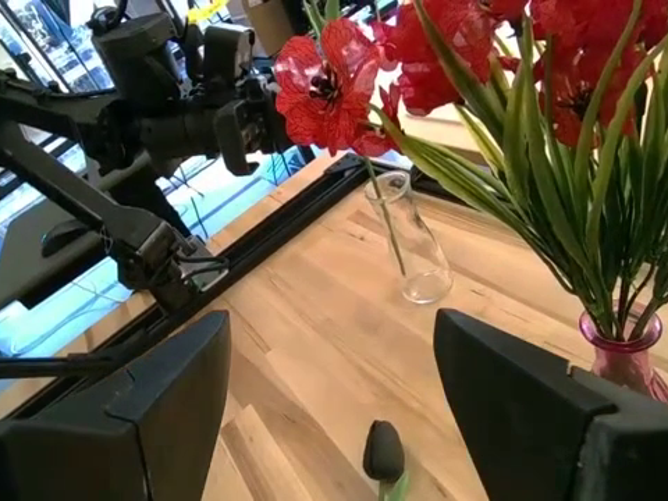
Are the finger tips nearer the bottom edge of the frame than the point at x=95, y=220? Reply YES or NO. YES.
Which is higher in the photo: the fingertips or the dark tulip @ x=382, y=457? The fingertips are higher in the photo.
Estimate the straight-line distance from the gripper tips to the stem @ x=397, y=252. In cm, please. Close to 38.3 cm.
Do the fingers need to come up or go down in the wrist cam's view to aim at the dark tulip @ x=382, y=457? Down.
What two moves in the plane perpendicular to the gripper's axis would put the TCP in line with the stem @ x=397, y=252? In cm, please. Shift 9.5 cm to the right and 11.4 cm down.
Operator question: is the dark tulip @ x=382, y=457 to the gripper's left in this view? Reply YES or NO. NO
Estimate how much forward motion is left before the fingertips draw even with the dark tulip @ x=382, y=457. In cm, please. Something like 17.9 cm.
